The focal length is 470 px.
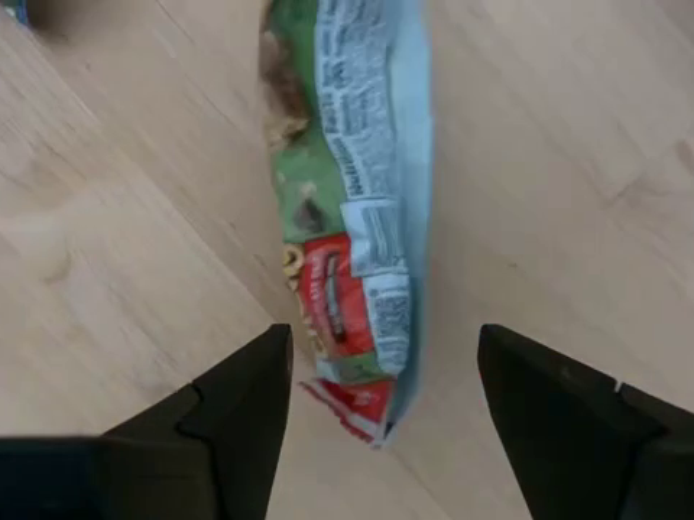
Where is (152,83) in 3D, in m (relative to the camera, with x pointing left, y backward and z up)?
(0.058, -0.138, 0.053)

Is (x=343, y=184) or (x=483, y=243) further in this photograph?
(x=483, y=243)

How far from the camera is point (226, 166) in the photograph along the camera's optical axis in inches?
5.44

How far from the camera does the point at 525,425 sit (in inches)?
3.35

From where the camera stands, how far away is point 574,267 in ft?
0.44

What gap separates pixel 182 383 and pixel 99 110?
8.6 cm

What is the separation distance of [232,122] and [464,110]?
68mm

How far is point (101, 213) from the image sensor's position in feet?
0.46

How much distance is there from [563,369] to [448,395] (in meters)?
0.06

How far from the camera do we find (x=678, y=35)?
131 millimetres

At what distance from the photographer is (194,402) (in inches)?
2.62

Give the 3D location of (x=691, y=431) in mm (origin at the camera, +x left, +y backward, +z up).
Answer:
(-45, -61, -22)

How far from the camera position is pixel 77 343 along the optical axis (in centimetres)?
14.3

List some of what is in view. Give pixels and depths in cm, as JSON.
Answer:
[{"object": "green-and-red bar", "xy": [347, 217], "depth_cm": 10.3}]

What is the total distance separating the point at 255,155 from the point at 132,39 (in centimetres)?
5.1

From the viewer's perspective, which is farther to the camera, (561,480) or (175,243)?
(175,243)

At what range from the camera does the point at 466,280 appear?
13.6 centimetres

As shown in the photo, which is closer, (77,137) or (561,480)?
(561,480)
